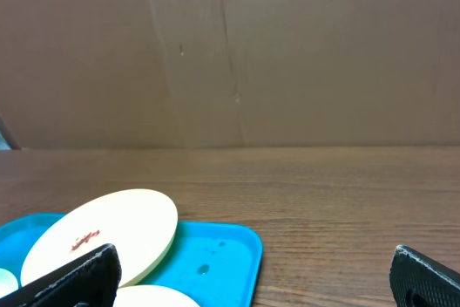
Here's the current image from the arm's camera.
Want to know: the tray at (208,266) or the white plate at (127,219), nearer the gripper tips?
(A) the tray (B) the white plate
(A)
